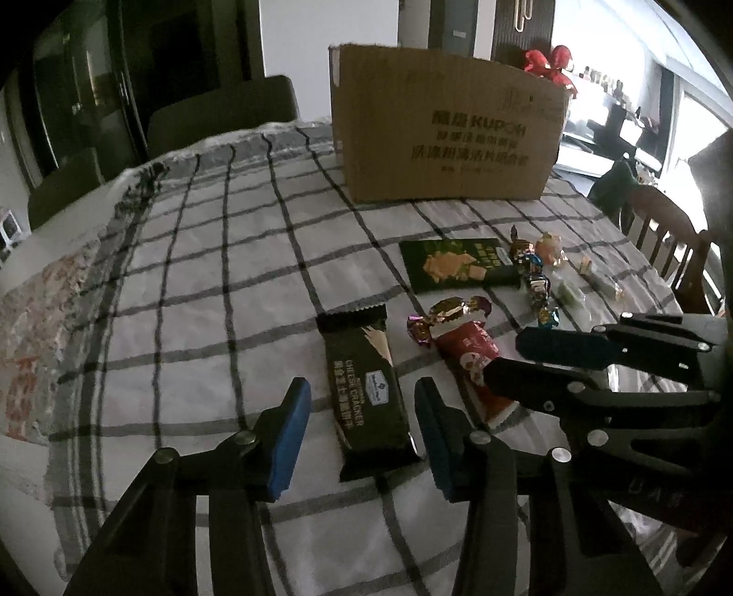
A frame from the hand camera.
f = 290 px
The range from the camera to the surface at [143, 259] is 0.216 m.
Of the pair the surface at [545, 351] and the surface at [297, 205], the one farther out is the surface at [297, 205].
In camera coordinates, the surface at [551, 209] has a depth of 0.284 m.
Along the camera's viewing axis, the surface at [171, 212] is 0.270 m out.
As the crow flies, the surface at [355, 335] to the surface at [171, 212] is 0.282 m.
